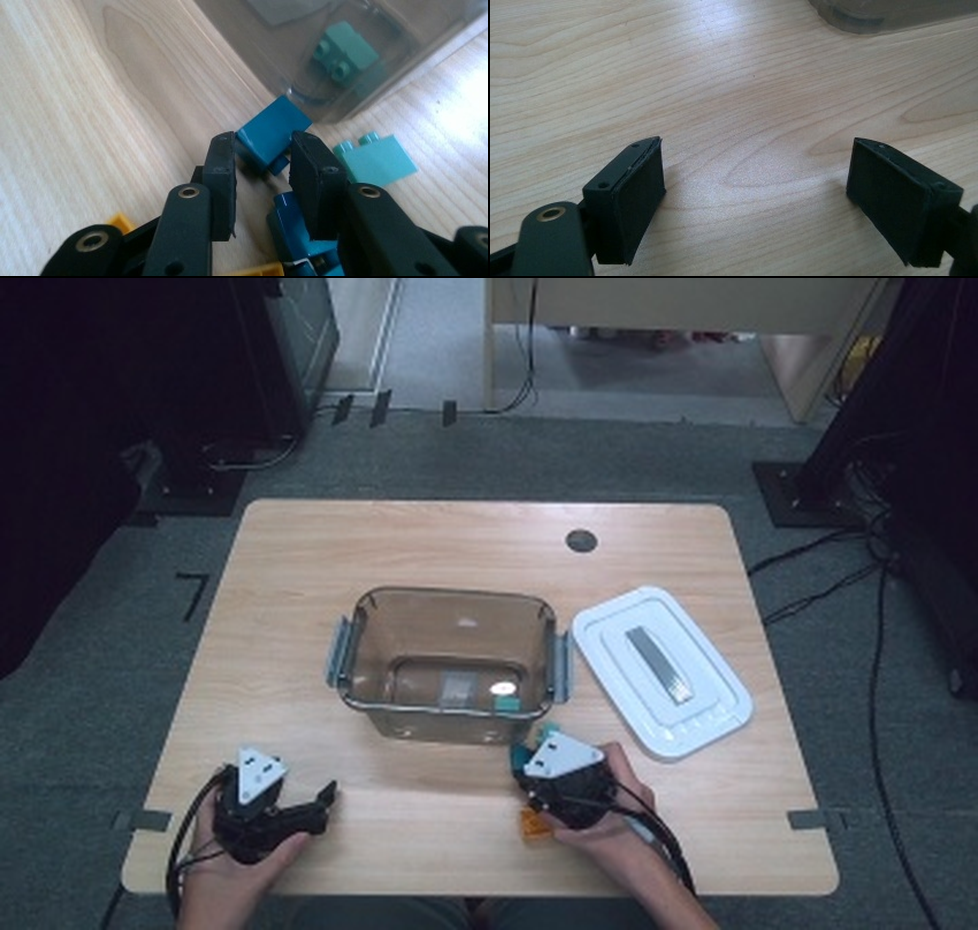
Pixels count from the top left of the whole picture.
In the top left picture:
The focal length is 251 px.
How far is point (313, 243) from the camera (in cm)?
8.1
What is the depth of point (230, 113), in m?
0.126
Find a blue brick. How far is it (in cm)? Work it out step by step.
Pixel: (272, 131)
Edges: (247, 162), (299, 110)
Span in pixels = √((299 - 247)² + (162 - 110)²) = 74 px
Physical span ≈ 3.4 cm
Distance from the camera = focal length × physical span / span in pixels = 251 × 3.4 / 74 = 11.5 cm
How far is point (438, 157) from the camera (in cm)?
13.2
